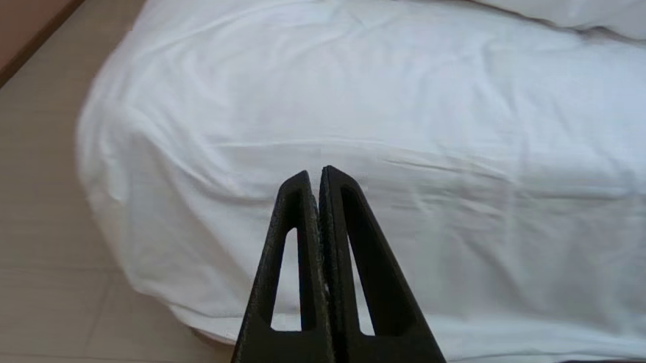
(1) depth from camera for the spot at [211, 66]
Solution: Maybe 46 cm.
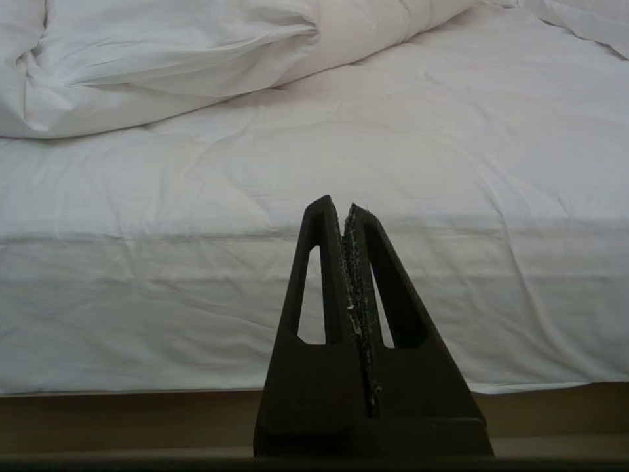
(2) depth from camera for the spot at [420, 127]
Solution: Maybe 50 cm.
